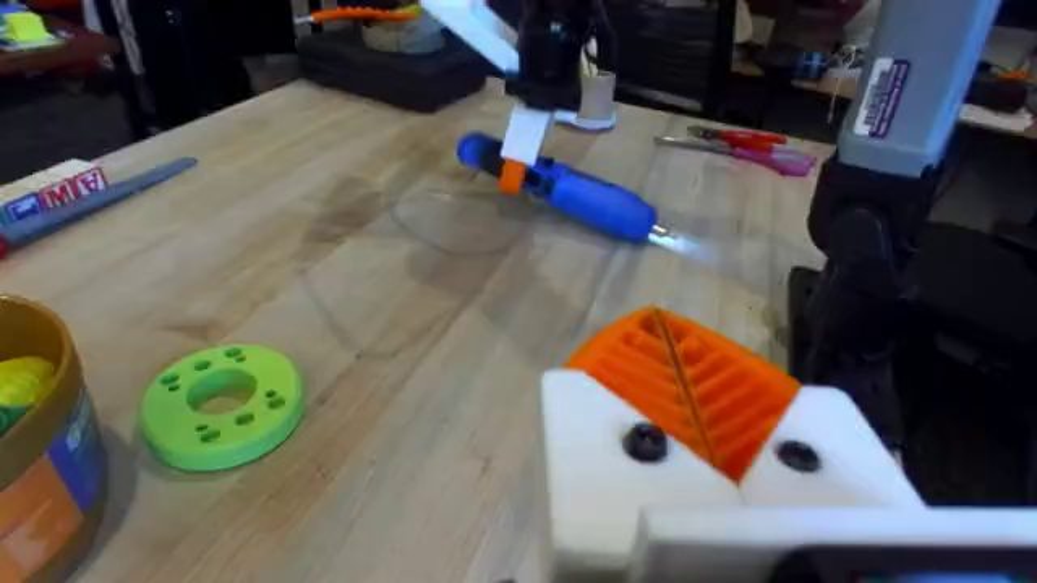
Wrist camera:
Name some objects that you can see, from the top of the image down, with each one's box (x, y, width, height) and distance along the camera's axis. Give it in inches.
1. black case: [298, 29, 191, 83]; 30.9 in
2. round container: [578, 71, 38, 57]; 31.3 in
3. red pliers: [687, 126, 99, 26]; 31.1 in
4. round container: [0, 296, 107, 287]; 9.5 in
5. green plastic disc: [141, 345, 164, 126]; 14.1 in

